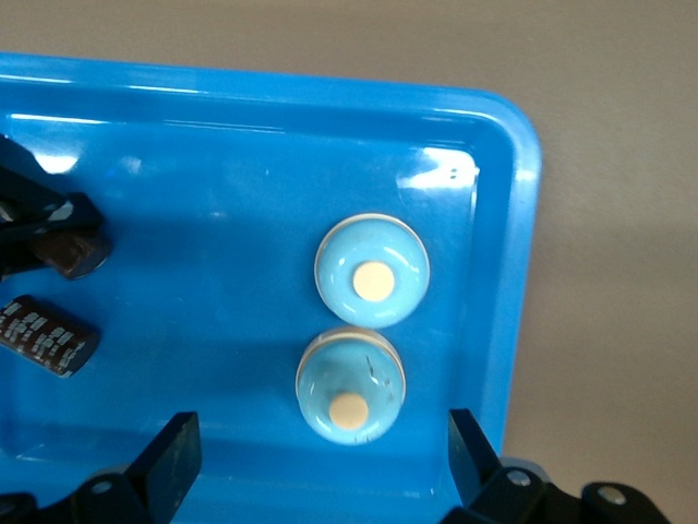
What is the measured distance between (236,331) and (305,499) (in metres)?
0.114

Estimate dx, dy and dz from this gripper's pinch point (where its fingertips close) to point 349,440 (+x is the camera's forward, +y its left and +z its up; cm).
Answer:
(5.9, -1.0, -3.4)

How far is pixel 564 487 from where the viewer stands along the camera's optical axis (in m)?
0.267

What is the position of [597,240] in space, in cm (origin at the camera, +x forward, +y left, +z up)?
(24.4, -14.3, 1.3)

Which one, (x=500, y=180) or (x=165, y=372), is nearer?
(x=500, y=180)

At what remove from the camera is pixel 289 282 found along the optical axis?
0.821 feet

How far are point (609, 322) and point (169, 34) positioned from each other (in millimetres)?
304

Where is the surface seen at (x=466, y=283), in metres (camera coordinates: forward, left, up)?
(0.245, -0.067, -0.011)

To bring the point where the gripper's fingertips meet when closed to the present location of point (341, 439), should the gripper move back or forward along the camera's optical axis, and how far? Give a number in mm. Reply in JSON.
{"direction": "forward", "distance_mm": 59}

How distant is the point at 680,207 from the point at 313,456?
265 millimetres

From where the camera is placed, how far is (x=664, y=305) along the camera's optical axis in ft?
0.816

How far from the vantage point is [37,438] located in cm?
27.0

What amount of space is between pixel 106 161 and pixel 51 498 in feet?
0.682

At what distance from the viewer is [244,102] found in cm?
20.8

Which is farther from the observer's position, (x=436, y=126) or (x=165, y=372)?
(x=165, y=372)

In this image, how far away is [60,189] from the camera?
0.245 m

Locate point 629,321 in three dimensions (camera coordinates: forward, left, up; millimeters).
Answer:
(251, -167, -35)

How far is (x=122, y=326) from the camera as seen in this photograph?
256 mm

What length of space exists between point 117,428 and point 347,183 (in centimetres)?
21.2

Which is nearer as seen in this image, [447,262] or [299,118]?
[299,118]

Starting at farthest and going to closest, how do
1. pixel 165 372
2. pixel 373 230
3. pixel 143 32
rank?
pixel 165 372 > pixel 143 32 > pixel 373 230

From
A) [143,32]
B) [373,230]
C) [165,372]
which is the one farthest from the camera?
[165,372]

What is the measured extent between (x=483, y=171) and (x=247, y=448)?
22.1 centimetres

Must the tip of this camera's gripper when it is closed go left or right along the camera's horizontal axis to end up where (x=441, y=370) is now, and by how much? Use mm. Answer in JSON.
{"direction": "right", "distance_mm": 65}

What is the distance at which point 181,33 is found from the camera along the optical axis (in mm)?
234

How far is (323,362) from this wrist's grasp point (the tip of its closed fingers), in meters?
0.064

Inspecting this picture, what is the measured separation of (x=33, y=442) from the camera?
271mm
